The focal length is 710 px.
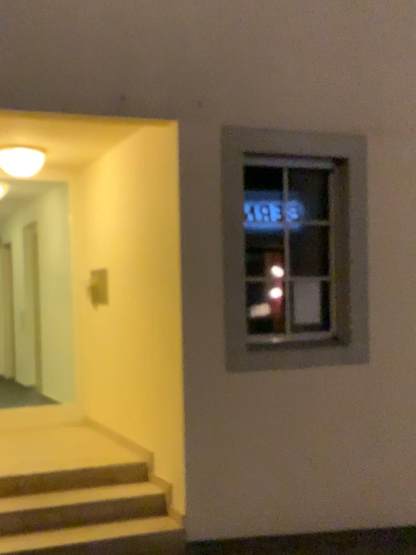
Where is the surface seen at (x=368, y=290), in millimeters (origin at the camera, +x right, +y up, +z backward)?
(1101, -94, -4940)

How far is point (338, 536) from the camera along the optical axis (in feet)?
15.5

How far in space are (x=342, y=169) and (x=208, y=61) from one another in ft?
3.98

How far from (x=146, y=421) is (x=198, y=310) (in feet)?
2.94

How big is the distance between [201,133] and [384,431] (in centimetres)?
240

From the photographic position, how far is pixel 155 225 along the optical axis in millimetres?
4485

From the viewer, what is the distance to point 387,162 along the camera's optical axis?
197 inches

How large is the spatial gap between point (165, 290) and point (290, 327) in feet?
3.23

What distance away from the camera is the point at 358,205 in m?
4.94

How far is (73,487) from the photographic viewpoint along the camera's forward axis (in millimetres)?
4417

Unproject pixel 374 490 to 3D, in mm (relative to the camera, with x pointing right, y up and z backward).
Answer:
(1156, -1476, -4902)

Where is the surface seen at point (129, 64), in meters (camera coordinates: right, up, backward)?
(-0.47, 1.26, -4.24)

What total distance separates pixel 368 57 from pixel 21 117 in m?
2.38

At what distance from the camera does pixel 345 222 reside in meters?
4.98

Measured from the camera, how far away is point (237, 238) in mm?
4521

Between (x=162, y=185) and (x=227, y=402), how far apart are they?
55.4 inches

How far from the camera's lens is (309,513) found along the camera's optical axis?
4.67 metres

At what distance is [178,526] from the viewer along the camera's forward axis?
14.1ft
